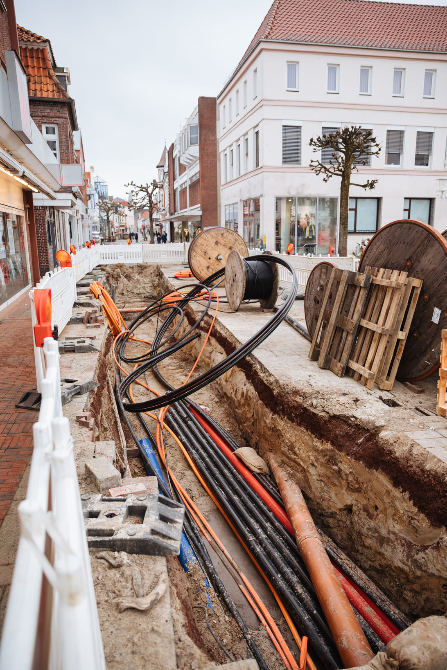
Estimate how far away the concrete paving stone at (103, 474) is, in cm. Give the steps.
Edge pixels: (91, 458), (111, 487)
Physical size ≈ 28.9 cm
Apparent size = sqrt((111 - 91)^2 + (487 - 458)^2) = 35 px
Focal length ≈ 440 px
Distance = focal length * physical size / apparent size = 440 * 28.9 / 35 = 363.3 cm
